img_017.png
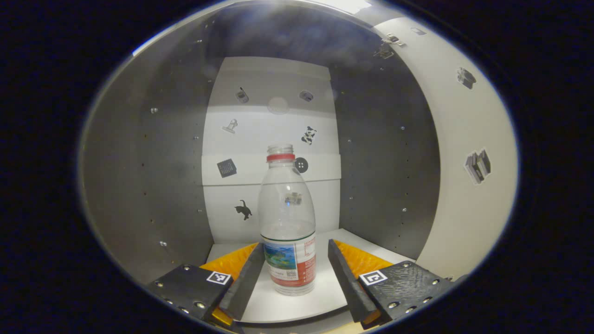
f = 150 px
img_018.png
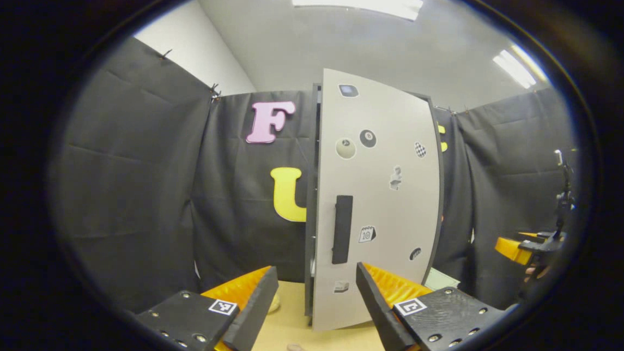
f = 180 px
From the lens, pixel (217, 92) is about 42 inches away.
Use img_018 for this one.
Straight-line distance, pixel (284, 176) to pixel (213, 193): 17 inches.
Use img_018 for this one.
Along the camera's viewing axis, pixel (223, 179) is 36 inches out.
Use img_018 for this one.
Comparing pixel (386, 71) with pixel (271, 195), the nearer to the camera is pixel (271, 195).
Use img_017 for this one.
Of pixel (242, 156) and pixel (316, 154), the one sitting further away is pixel (316, 154).
